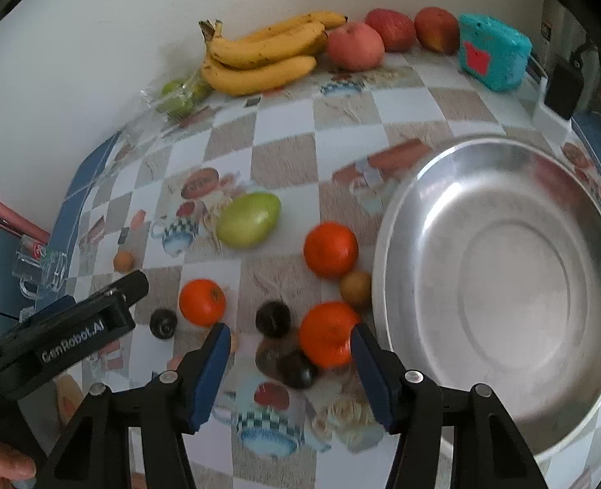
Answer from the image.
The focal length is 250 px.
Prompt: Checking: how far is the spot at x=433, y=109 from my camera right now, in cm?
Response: 20.7 centimeters

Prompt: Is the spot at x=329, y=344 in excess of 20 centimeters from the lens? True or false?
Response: False

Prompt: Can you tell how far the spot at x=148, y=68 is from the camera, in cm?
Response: 34.3 centimeters

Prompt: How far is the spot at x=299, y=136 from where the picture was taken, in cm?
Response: 23.6 centimeters

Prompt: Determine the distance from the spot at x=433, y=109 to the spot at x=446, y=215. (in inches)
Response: 5.1 inches

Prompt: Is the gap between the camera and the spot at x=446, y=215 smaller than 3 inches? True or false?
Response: False

